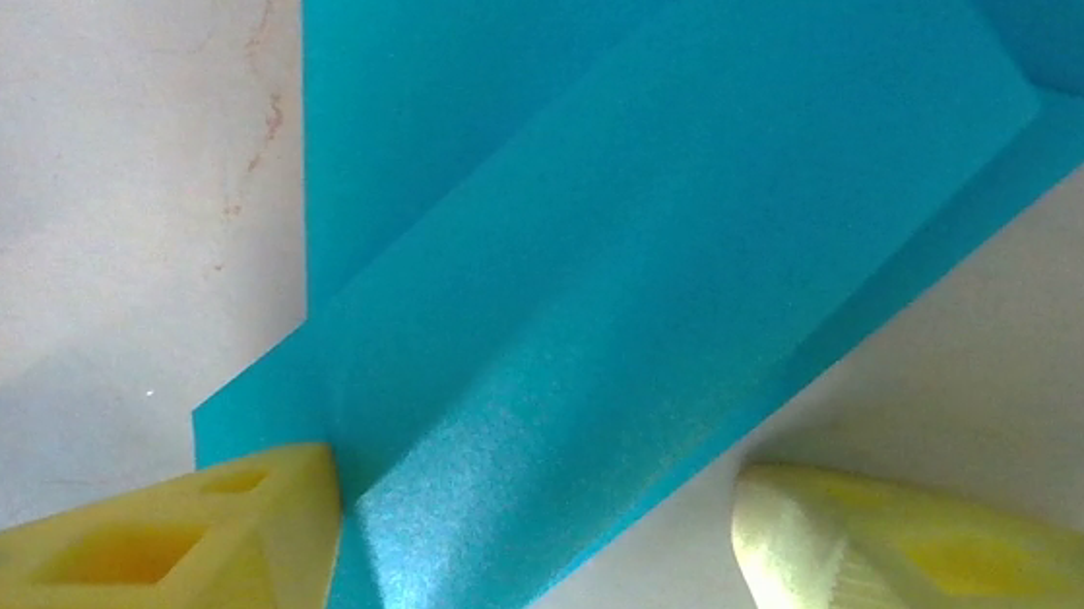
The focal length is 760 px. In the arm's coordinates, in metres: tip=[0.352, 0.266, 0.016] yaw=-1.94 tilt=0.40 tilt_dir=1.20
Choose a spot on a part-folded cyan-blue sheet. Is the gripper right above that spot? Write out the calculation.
Part-folded cyan-blue sheet: pixel (615, 204)
Going straight down, the gripper lands at: (556, 482)
Offset right in the picture ≈ 0.008 m
Offset up in the picture ≈ 0.043 m
Picture right, in the arm's axes = (cos(yaw), sin(yaw)) = (cos(-1.94), sin(-1.94)) = (-0.361, -0.933)
Picture up, in the arm's axes = (-sin(yaw), cos(yaw)) = (0.933, -0.361)
Move = offset right * picture right + offset up * picture up = 0.008 * (-0.361, -0.933) + 0.043 * (0.933, -0.361) = (0.037, -0.023) m
New position = tip + move = (0.352, 0.266) + (0.037, -0.023) = (0.389, 0.243) m
Length of the move = sqrt(0.037^2 + (-0.023)^2) = 0.044 m
Lined up (within 0.02 m)? 0.044 >= 0.02, so no
